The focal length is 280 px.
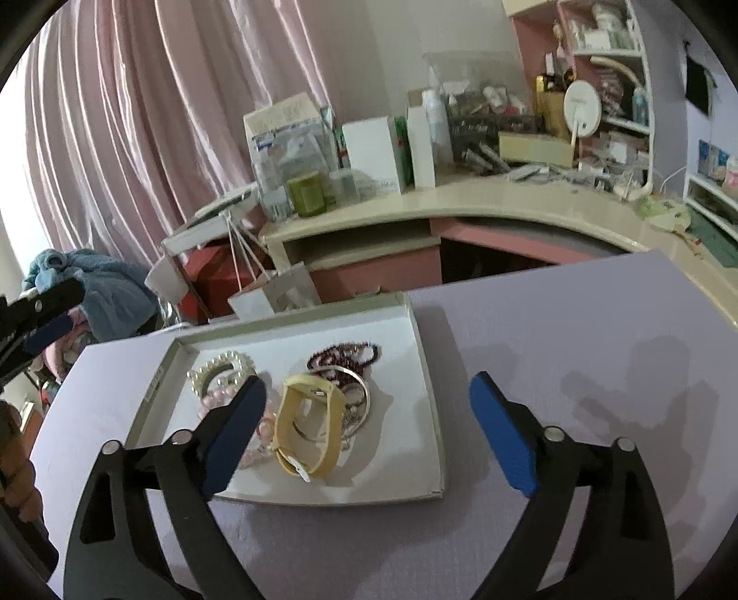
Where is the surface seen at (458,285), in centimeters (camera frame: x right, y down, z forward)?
(10.3, -1.7, 31.4)

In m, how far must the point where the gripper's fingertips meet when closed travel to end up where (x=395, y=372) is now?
0.113

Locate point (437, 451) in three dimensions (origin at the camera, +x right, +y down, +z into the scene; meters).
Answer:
(0.044, 0.097, 0.162)

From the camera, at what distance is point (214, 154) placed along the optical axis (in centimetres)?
74.8

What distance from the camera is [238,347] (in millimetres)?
308

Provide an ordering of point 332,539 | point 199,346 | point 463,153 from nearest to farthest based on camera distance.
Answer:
point 332,539, point 199,346, point 463,153

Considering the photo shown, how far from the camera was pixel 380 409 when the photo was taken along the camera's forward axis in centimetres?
21.2

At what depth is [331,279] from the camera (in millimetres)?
683

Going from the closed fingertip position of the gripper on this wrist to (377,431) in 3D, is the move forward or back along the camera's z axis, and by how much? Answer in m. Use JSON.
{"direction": "forward", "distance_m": 0.068}

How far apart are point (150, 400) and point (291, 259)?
0.450 m

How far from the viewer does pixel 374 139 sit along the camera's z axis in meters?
0.565

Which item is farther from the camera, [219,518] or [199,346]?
[199,346]

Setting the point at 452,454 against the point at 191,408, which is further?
the point at 191,408

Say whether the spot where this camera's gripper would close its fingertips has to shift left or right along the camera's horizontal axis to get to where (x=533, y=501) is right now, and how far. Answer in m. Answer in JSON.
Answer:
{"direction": "right", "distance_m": 0.037}

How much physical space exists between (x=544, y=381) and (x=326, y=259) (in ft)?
1.782

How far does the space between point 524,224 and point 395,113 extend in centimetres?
59.3

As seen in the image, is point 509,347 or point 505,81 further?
point 505,81

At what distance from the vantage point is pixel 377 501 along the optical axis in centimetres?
13.2

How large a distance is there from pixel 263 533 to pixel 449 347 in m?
0.220

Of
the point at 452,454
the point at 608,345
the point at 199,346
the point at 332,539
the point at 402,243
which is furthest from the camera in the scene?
the point at 402,243

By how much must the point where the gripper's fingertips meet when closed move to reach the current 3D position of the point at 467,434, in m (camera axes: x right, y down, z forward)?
(0.069, 0.060, 0.050)

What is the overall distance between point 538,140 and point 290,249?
715 millimetres

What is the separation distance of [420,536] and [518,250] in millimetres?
530

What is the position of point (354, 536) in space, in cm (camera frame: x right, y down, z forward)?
(-0.9, 15.2, 13.6)

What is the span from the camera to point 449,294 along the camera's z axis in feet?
0.998

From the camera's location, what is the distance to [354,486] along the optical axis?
16.6 cm

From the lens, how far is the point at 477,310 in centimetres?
27.3
